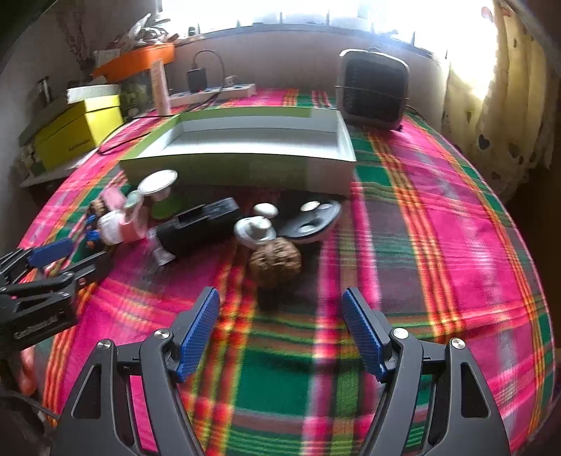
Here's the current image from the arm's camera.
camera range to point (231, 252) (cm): 15
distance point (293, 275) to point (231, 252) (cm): 5
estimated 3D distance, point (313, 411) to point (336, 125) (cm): 30
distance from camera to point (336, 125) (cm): 26
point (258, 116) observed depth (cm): 27
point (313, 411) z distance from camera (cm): 8
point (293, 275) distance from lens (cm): 12
